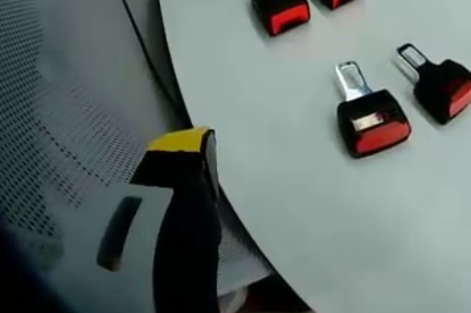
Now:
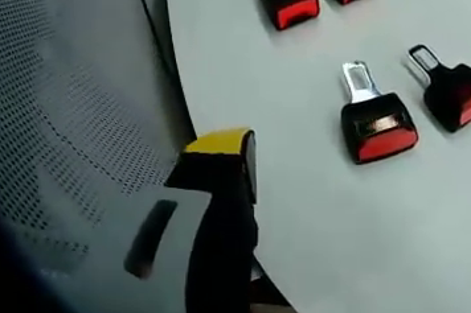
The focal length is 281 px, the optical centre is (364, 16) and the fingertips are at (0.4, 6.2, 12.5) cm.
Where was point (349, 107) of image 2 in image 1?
[344, 105]
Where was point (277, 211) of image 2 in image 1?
[278, 210]
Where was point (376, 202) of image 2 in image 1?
[372, 196]
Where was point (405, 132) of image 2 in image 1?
[398, 126]
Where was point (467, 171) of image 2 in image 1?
[459, 161]
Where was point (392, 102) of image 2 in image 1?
[384, 98]
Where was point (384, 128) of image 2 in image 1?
[376, 123]
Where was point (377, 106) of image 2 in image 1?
[370, 102]
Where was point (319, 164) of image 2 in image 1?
[317, 160]
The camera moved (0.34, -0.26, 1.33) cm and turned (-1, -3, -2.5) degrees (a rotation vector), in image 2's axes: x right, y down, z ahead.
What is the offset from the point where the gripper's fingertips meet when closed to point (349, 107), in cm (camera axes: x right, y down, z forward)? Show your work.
Same point in image 1: (344, 105)
Lens distortion: small
Without the rotation = (344, 105) rotated by (1, 3, 2.5) degrees = (355, 99)
Parallax in y = 99 - 107 = -8 px, too small to triangulate
Depth by eye: about 20.9 cm
Right of the camera: about -1.1 cm
Down from the camera: about 7.0 cm
Offset = (right, down, depth) - fingertips = (-1.1, 7.0, 20.9) - (0.4, 6.2, 12.5) = (-1.5, 0.8, 8.4) cm
Between the fingers? no
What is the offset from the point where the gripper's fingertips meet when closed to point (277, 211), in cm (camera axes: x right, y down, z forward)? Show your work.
Same point in image 1: (278, 210)
Lens distortion: too large to triangulate
Depth by eye: about 15.9 cm
Right of the camera: about -6.3 cm
Down from the camera: about 14.1 cm
Offset = (right, down, depth) - fingertips = (-6.3, 14.1, 15.9) - (0.4, 6.2, 12.5) = (-6.7, 7.9, 3.4) cm
Between the fingers? no
